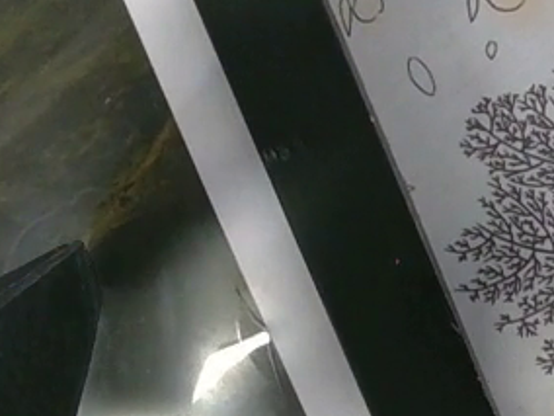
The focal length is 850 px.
Prompt: What's the camera depth reading for the surface at (359, 393)?
Response: About 0.165 m

Prompt: If you measured straight from the surface at (174, 264) to the surface at (283, 272) with a ruler, what would you get?
Response: About 0.021 m

Prompt: distance from camera to the surface at (283, 272)?
Response: About 0.164 m

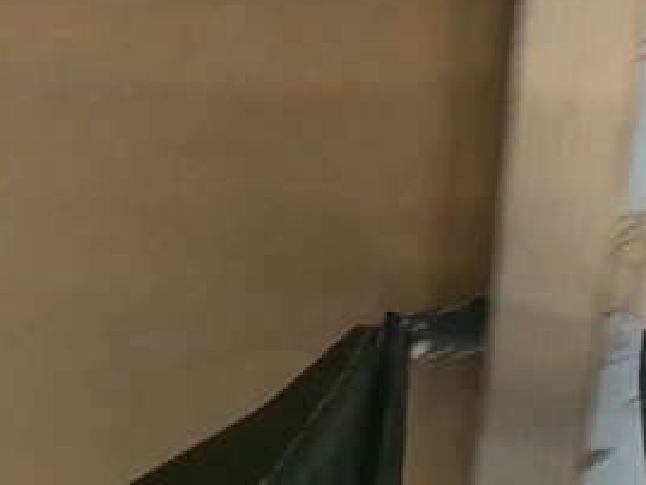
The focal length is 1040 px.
Prompt: What's the camera depth reading for the surface at (207, 289)?
Response: About 0.159 m

Prompt: If you measured straight from the surface at (558, 49) to the surface at (601, 210) with a ruler, what would you get?
Response: About 0.022 m

Prompt: distance from camera to the surface at (183, 394)?
Response: About 0.167 m

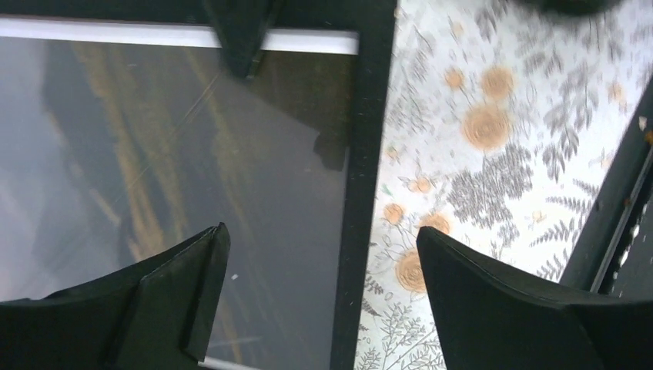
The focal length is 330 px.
Prompt: What's the camera depth reading for the surface at (432, 140)?
Response: About 0.311 m

Prompt: If you measured straight from the surface at (432, 140) to the surface at (563, 344) with a ruler, what would you get?
Response: About 0.269 m

Prompt: distance from camera to the surface at (529, 132)?
Response: About 0.298 m

